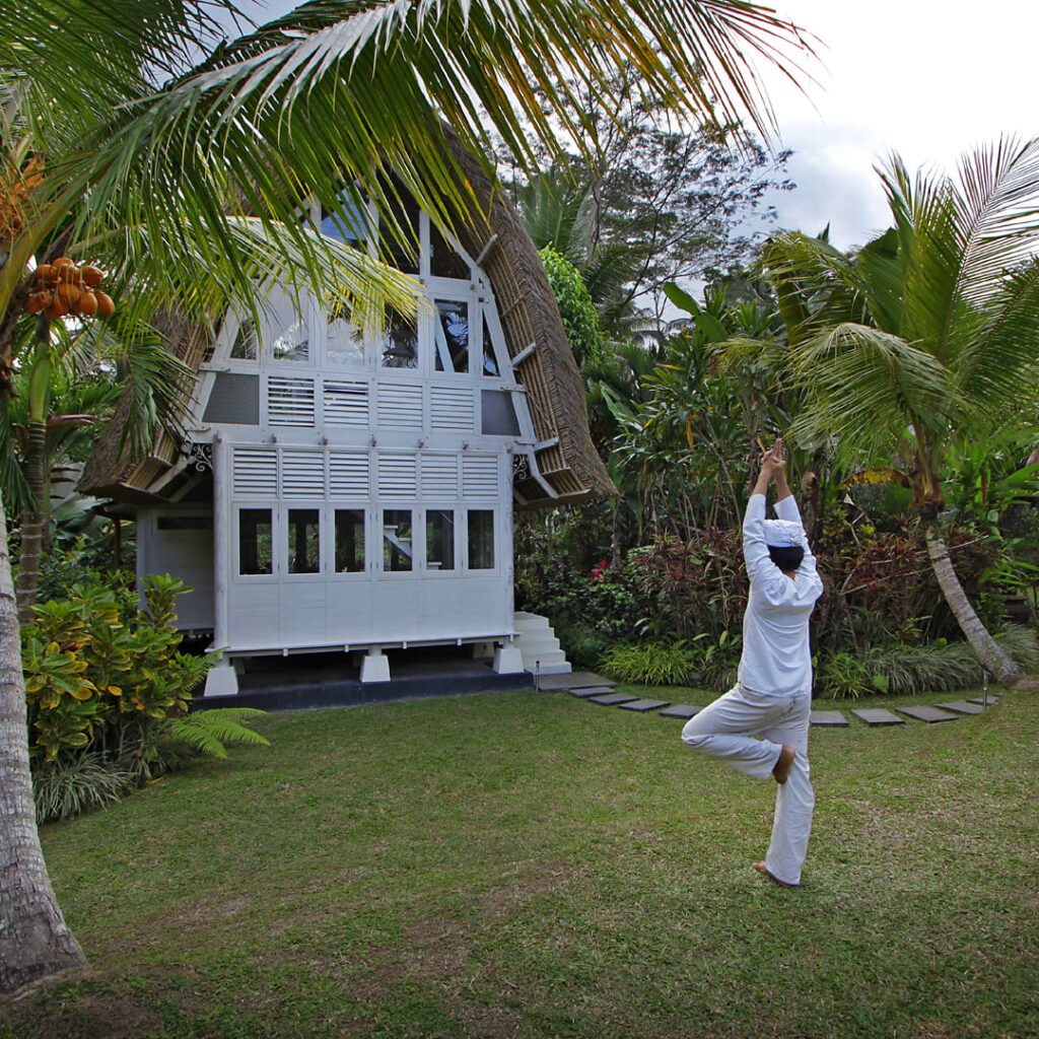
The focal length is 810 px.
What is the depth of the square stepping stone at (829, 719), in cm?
723.8
